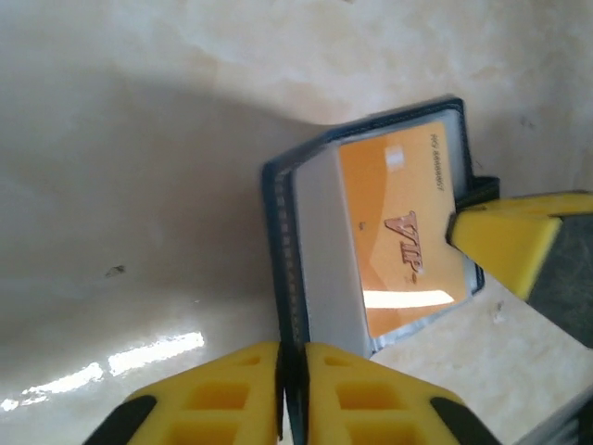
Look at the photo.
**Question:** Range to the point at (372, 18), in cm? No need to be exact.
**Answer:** 15

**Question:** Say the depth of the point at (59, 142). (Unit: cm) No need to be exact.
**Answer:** 10

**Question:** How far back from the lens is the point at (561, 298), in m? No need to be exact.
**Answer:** 0.14

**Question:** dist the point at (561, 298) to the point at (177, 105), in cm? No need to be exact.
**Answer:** 16

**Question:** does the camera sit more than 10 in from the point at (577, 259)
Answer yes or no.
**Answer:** No

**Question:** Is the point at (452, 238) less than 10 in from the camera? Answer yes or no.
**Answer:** Yes

